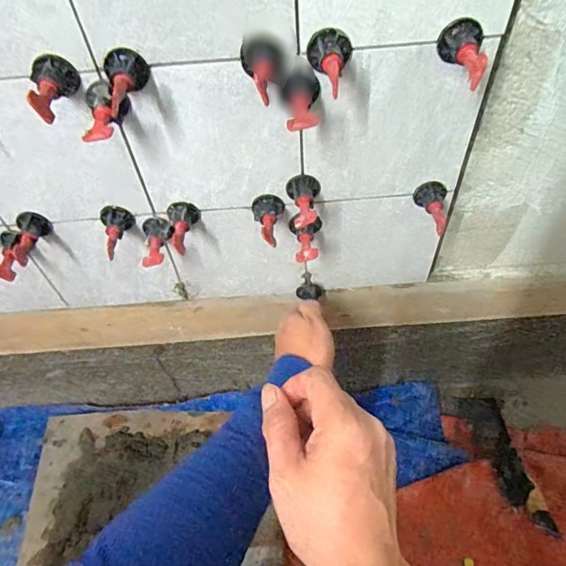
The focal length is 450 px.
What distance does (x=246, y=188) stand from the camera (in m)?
0.433

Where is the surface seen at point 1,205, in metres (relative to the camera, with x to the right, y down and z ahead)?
(-0.272, -0.075, 0.437)

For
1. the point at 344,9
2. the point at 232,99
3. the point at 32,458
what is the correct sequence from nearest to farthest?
the point at 344,9 < the point at 232,99 < the point at 32,458

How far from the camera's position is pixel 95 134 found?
32.6 cm

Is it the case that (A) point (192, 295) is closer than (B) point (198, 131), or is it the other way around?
(B) point (198, 131)

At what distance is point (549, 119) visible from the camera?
411mm

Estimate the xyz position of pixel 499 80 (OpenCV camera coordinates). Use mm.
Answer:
(183, -171, 379)

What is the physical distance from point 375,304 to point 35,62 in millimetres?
451

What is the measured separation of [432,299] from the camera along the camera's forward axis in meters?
0.602

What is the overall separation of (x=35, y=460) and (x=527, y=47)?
0.958m

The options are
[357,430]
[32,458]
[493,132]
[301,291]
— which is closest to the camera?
[357,430]

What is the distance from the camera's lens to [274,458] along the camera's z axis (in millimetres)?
286

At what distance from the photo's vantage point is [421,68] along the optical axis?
13.54 inches

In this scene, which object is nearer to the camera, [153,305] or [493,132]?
[493,132]

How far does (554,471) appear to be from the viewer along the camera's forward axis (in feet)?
2.463

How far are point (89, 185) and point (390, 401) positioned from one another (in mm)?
643

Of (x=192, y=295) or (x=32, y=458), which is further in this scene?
(x=32, y=458)

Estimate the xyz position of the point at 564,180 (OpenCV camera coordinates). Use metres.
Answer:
(0.296, -0.108, 0.474)

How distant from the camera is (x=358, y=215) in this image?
469 millimetres

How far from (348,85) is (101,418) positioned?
2.524 ft

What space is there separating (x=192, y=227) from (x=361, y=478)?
0.989ft

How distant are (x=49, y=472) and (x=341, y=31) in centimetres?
85.6

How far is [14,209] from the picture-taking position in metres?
0.439
